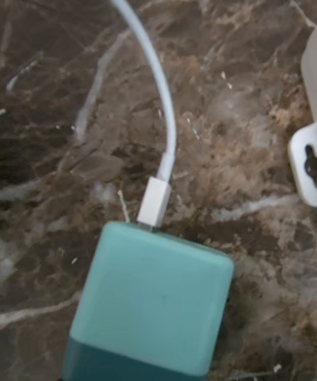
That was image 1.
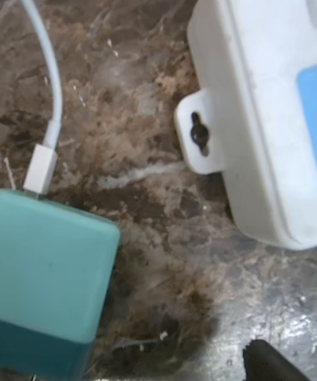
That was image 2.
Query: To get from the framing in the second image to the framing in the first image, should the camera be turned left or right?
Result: left
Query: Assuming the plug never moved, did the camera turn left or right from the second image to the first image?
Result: left
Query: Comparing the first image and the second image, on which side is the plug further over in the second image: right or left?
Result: left
